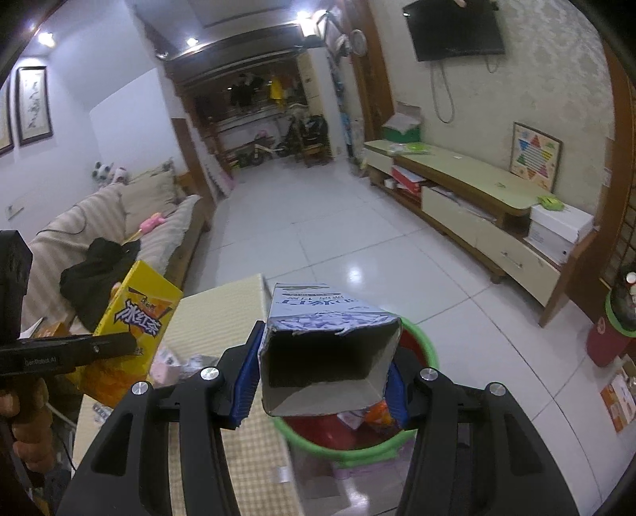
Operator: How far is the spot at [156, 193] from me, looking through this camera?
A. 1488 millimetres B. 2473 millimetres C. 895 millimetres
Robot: A
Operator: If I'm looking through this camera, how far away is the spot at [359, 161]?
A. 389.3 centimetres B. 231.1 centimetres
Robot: B
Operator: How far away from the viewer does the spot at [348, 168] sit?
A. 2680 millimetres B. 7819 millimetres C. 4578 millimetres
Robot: A
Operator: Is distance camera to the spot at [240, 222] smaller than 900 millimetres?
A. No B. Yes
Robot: A
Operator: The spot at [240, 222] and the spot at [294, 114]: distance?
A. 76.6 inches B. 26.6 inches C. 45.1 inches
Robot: A
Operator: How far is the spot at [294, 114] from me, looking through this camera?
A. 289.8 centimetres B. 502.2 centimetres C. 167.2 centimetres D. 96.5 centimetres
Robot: A
